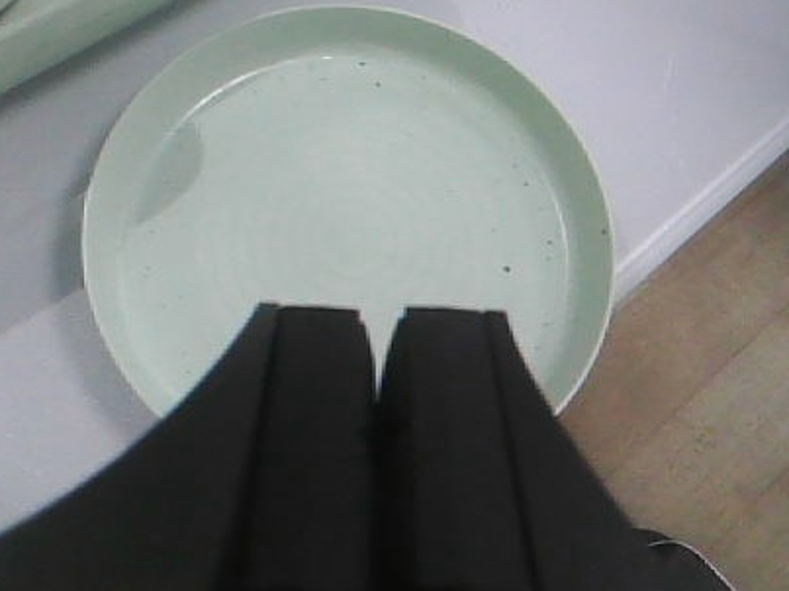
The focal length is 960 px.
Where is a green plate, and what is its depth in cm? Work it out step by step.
Location: (339, 153)
Edge pixels: (86, 212), (603, 204)
Size in pixels = sqrt((603 - 86)^2 + (212 - 204)^2) = 517 px
Physical size: about 18.4 cm
Depth = focal length * physical size / size in pixels = 960 * 18.4 / 517 = 34.2 cm
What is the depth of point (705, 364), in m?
1.245
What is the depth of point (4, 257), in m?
0.335
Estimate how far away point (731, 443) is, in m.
1.200
